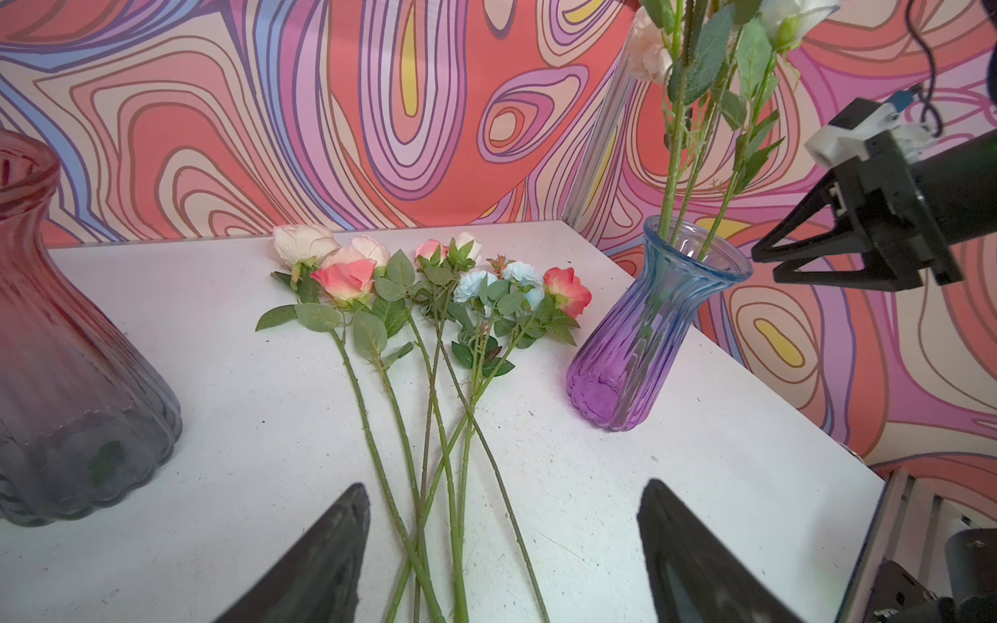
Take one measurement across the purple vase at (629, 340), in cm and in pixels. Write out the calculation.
Actual size ≈ 22.5 cm
Edges: (578, 410), (706, 237)
Apparent size = √((706 − 578)² + (410 − 237)²) = 215 px
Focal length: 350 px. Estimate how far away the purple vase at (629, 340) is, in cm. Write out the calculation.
Distance = focal length × actual size ÷ apparent size = 350 × 22.5 ÷ 215 = 36.6 cm
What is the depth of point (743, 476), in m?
0.422
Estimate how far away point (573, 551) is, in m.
0.307
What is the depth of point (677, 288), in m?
0.315
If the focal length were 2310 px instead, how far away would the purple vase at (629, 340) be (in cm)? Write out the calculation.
Distance = focal length × actual size ÷ apparent size = 2310 × 22.5 ÷ 215 = 241.7 cm
